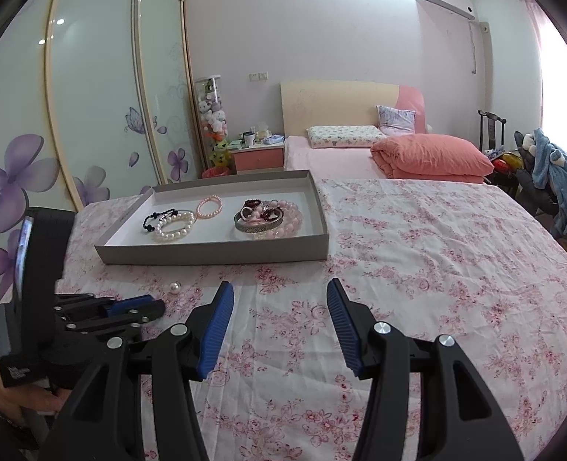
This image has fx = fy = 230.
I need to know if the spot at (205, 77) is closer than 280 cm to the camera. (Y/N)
Y.
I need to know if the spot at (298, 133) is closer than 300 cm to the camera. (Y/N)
Y.
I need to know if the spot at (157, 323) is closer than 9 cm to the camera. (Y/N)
N.
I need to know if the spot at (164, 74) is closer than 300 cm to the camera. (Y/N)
Y.
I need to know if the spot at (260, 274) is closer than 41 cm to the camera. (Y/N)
Y.
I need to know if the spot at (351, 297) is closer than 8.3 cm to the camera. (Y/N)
N.
